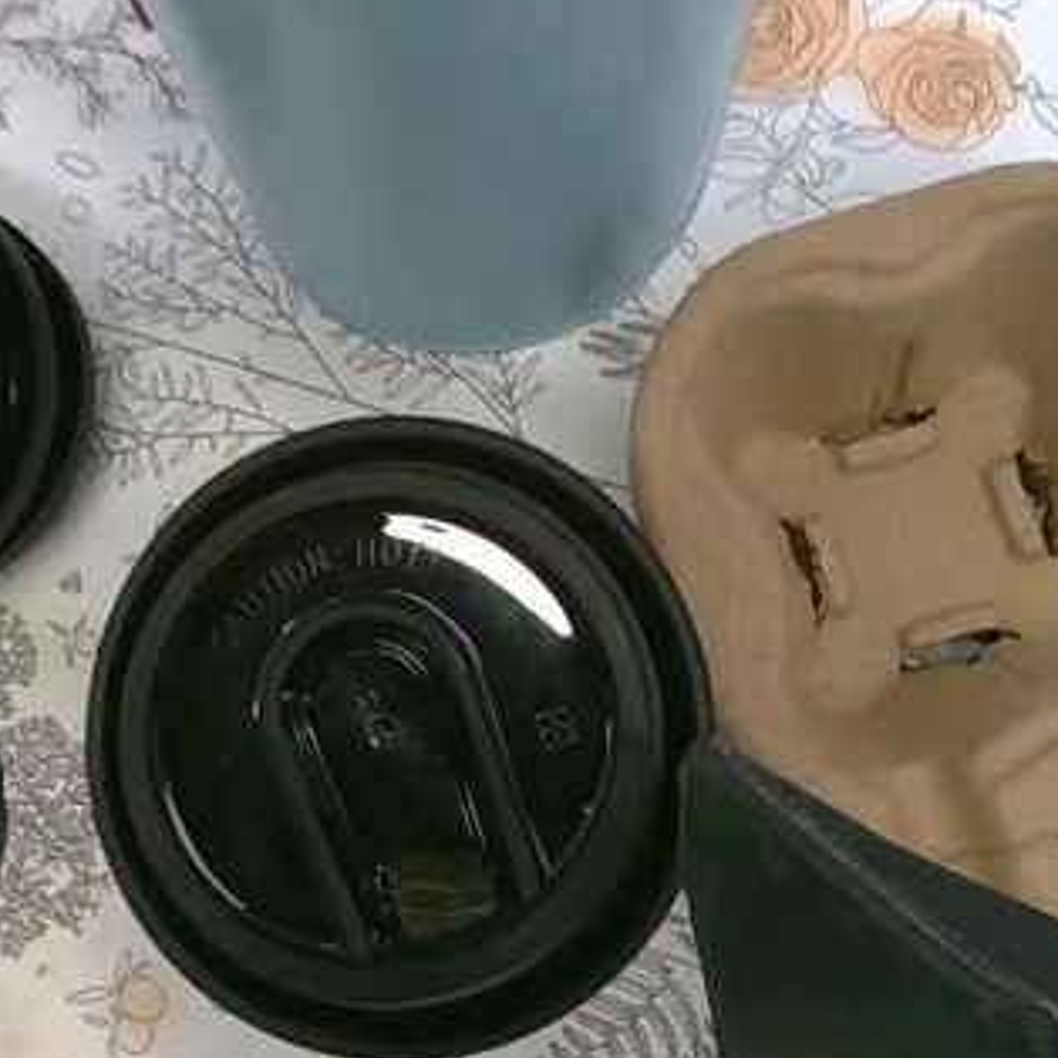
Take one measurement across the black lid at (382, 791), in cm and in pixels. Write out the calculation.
Actual span ~ 8.8 cm
Edge pixels: (329, 1048), (459, 424)
Span in pixels = sqrt((459 - 329)**2 + (1048 - 424)**2) = 637 px
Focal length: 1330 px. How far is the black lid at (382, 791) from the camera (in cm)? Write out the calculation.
Depth = focal length * actual span / span in pixels = 1330 * 8.8 / 637 = 18.4 cm
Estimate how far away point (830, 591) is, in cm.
25.0
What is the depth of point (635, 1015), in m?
0.267
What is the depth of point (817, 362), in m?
0.235
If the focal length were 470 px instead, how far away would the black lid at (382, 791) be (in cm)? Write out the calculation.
Depth = focal length * actual span / span in pixels = 470 * 8.8 / 637 = 6.5 cm
